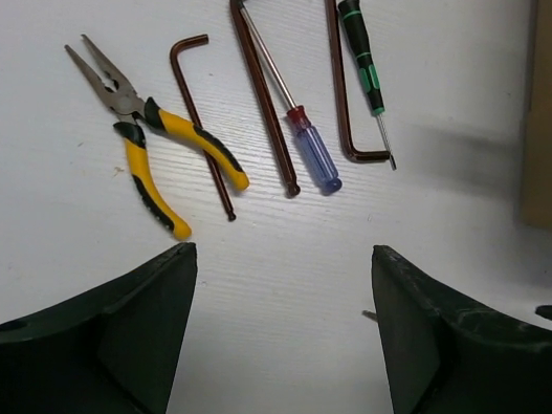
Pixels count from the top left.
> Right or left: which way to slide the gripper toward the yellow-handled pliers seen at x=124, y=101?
From what I can see, left.
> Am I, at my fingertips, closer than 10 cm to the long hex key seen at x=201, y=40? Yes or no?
no
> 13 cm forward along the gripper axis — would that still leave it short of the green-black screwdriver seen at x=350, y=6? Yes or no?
yes
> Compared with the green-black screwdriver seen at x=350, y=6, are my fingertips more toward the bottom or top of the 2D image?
The fingertips are closer to the bottom edge than the green-black screwdriver seen at x=350, y=6.
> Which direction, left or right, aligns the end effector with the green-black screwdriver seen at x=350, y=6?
Right, that's it.
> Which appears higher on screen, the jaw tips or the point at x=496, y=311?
The jaw tips are higher in the shot.
